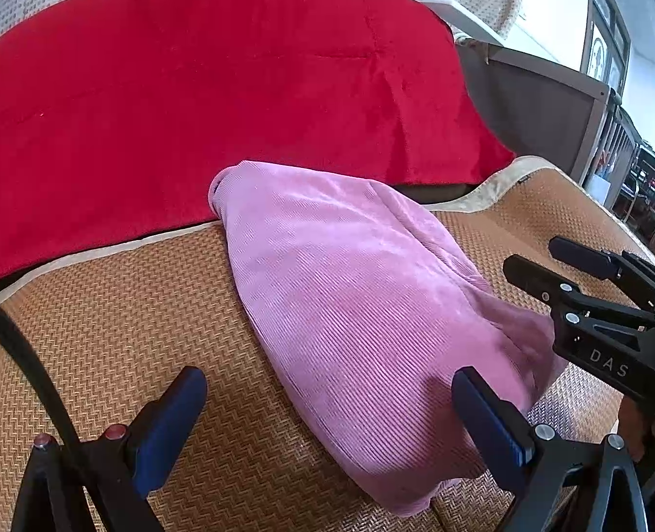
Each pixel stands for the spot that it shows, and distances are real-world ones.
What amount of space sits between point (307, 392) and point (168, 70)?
0.481 metres

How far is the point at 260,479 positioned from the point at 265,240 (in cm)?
16.7

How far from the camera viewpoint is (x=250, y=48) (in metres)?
0.384

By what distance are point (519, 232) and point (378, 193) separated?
0.400 meters

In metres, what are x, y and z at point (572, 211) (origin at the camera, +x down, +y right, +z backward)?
(-0.120, 0.498, -0.451)

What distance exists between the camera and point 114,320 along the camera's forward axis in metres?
0.223

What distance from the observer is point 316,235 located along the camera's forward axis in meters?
0.217

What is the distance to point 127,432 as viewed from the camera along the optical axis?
64 mm

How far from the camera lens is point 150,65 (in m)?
0.327

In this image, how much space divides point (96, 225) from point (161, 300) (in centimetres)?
20.5

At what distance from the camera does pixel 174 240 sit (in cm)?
32.9

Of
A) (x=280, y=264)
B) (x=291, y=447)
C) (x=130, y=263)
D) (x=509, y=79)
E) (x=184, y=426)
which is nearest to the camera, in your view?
(x=184, y=426)

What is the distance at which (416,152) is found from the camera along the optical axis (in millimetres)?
513

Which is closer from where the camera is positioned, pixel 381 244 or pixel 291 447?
pixel 291 447

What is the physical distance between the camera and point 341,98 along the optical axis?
1.491 ft

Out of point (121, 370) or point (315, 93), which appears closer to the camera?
point (121, 370)

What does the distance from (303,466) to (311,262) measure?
0.433ft

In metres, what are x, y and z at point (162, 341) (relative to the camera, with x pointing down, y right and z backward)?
(0.062, -0.138, -0.217)

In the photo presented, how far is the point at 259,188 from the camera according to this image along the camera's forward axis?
0.860 ft

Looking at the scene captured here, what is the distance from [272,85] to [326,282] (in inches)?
15.19

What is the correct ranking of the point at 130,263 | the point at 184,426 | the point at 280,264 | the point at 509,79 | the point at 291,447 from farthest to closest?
the point at 509,79, the point at 130,263, the point at 280,264, the point at 291,447, the point at 184,426

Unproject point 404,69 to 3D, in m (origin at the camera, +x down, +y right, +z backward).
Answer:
(-0.404, 0.155, -0.501)

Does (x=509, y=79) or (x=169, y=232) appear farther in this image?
(x=509, y=79)
